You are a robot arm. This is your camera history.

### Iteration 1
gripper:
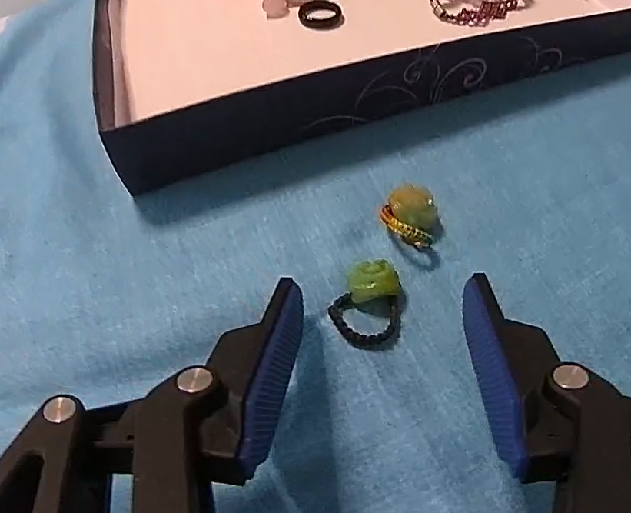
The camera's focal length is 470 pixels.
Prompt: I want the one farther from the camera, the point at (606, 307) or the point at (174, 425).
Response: The point at (606, 307)


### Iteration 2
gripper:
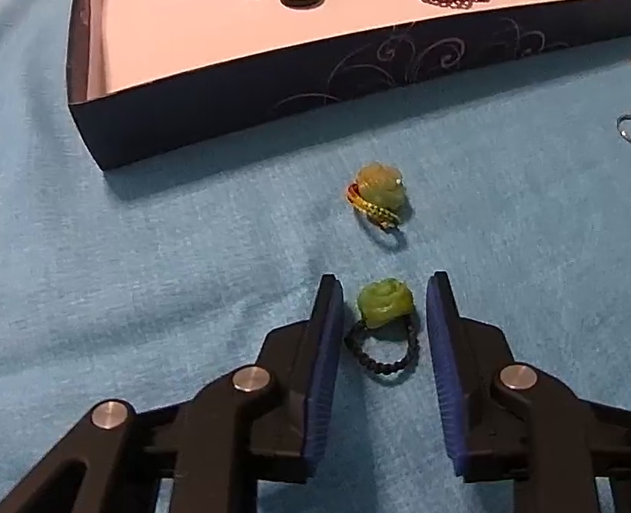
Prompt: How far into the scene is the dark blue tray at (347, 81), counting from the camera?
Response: Approximately 167 millimeters

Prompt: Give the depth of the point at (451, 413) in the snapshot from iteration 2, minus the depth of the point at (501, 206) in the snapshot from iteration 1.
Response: -78 millimeters

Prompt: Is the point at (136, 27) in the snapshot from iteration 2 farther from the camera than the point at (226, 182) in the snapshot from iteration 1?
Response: Yes

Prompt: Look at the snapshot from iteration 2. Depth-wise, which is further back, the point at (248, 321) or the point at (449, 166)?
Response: The point at (449, 166)

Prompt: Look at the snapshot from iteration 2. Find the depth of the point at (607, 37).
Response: Approximately 199 millimeters

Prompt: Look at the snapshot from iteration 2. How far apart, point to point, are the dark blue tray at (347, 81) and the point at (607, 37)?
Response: Approximately 156 millimeters

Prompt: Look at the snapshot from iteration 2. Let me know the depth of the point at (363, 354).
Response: Approximately 127 millimeters

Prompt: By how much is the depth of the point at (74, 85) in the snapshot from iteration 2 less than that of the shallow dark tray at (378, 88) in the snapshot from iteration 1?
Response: 23 millimeters

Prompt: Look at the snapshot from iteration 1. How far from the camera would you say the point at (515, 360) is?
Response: Approximately 84 millimeters

